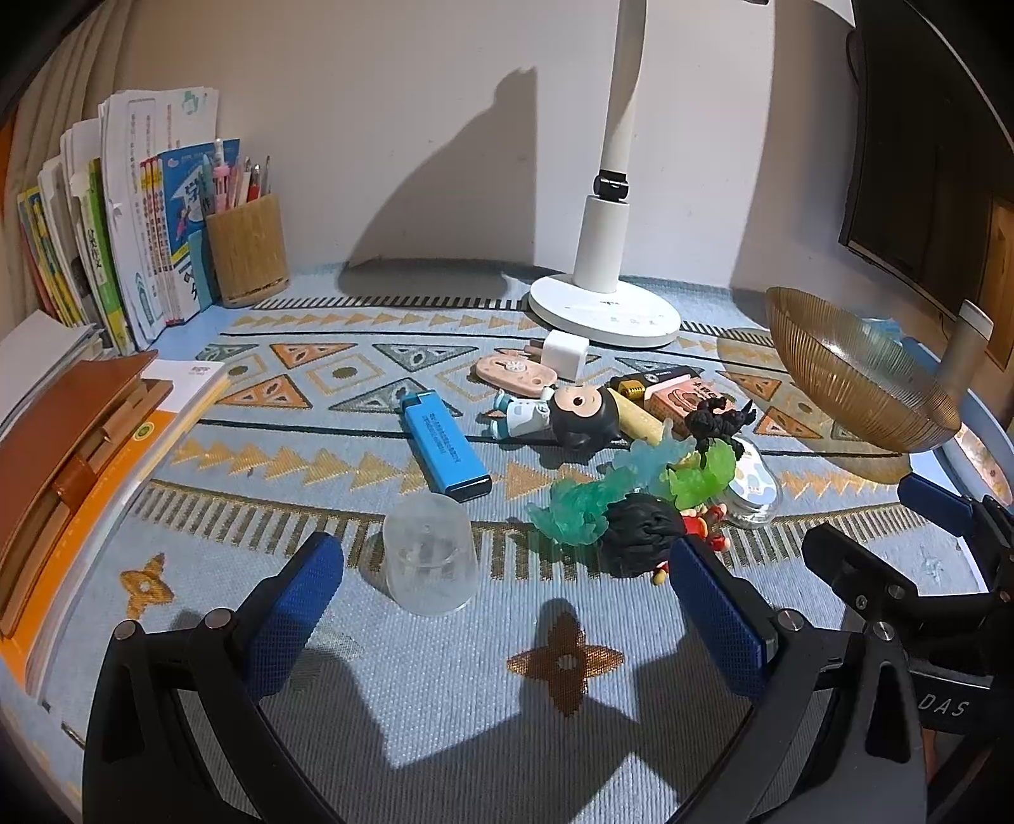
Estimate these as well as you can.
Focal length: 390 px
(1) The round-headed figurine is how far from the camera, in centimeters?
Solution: 19.9cm.
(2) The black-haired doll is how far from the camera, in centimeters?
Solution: 14.6cm.
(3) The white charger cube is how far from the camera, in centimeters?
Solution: 26.5cm.
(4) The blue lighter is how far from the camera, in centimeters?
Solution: 19.8cm.
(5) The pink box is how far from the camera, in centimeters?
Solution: 23.7cm.
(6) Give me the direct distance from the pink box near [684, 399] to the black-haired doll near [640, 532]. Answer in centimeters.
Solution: 12.7cm.
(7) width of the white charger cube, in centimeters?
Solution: 3.1cm.
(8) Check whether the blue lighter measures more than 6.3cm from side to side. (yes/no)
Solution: No.
